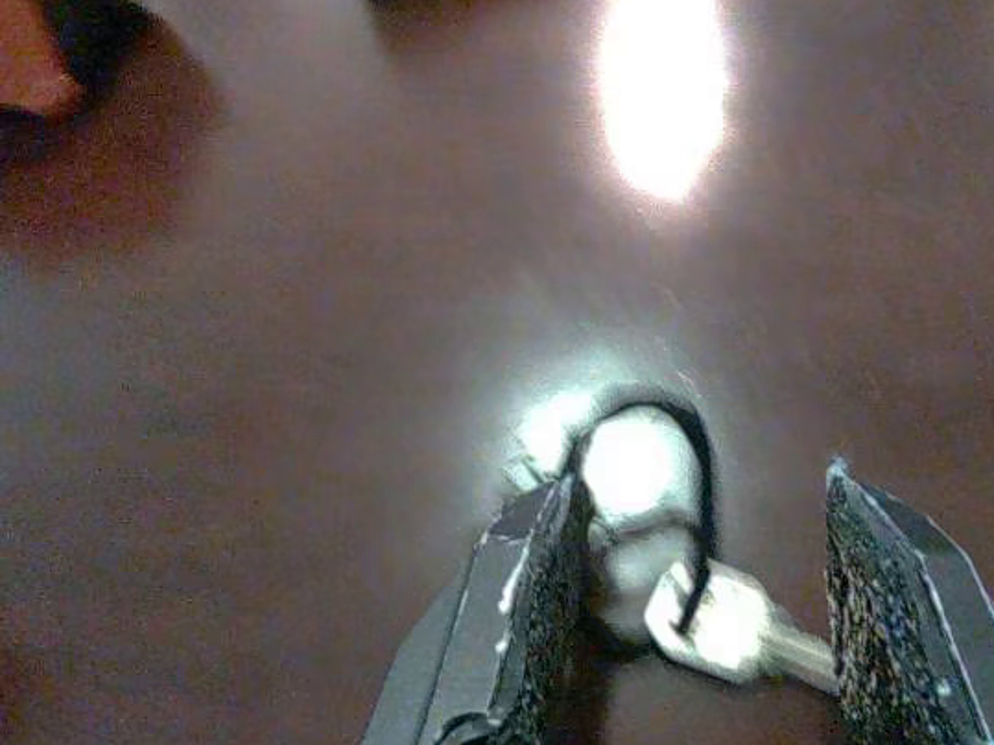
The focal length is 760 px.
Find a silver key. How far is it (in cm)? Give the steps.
Location: (744, 638)
Opposite edges: (730, 682), (763, 590)
Apparent size = √((763 − 730)² + (682 − 590)²) = 98 px
Physical size ≈ 1.6 cm
Depth = focal length × physical size ÷ apparent size = 760 × 1.6 ÷ 98 = 12.4 cm
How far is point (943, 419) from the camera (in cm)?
14.6
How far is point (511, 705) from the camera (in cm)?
7.0
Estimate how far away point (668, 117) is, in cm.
20.8
